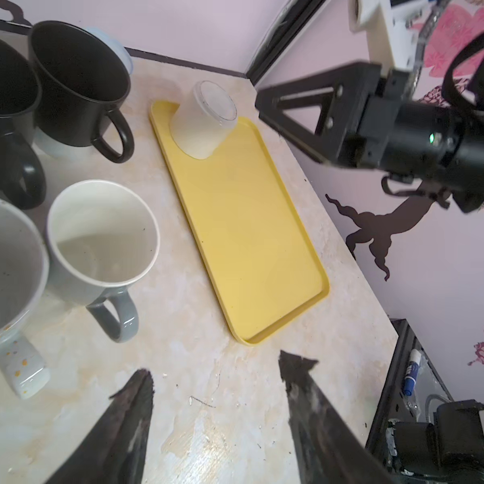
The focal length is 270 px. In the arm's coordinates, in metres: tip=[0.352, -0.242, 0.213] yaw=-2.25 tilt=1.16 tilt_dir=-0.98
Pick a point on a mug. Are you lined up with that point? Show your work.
Mug: pixel (205, 121)
Going straight down, the gripper lands at: (80, 412)
Offset right in the picture ≈ 0.065 m
Offset up in the picture ≈ 0.334 m
Picture right, in the arm's axes = (cos(yaw), sin(yaw)) = (cos(-2.25), sin(-2.25)) = (-0.628, -0.778)
Picture up, in the arm's axes = (-sin(yaw), cos(yaw)) = (0.778, -0.628)
Move = offset right × picture right + offset up × picture up = 0.065 × (-0.628, -0.778) + 0.334 × (0.778, -0.628) = (0.219, -0.260) m
New position = tip + move = (0.352, -0.242) + (0.219, -0.260) = (0.571, -0.502) m
Length of the move = √(0.219² + (-0.260)²) = 0.340 m
Lined up (within 0.02 m)? 0.340 ≥ 0.02, so no
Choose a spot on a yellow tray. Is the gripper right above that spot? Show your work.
Yellow tray: pixel (248, 234)
Going straight down, the gripper lands at: (80, 412)
Offset right in the picture ≈ 0.200 m
Offset up in the picture ≈ 0.240 m
Picture right, in the arm's axes = (cos(yaw), sin(yaw)) = (cos(-2.25), sin(-2.25)) = (-0.628, -0.778)
Picture up, in the arm's axes = (-sin(yaw), cos(yaw)) = (0.778, -0.628)
Move = offset right × picture right + offset up × picture up = 0.200 × (-0.628, -0.778) + 0.240 × (0.778, -0.628) = (0.061, -0.306) m
New position = tip + move = (0.352, -0.242) + (0.061, -0.306) = (0.413, -0.548) m
Length of the move = √(0.061² + (-0.306)²) = 0.312 m
Lined up (within 0.02 m)? 0.312 ≥ 0.02, so no
